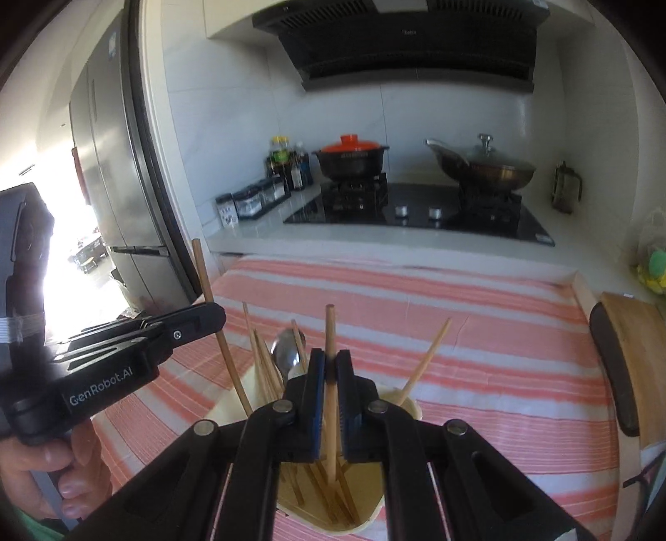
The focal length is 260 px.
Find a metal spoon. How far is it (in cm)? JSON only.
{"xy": [283, 350], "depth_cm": 24.0}
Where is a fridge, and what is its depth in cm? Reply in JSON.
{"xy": [146, 220], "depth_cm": 73.3}
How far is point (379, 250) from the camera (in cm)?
54.6
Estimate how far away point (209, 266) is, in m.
0.769
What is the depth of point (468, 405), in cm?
27.0
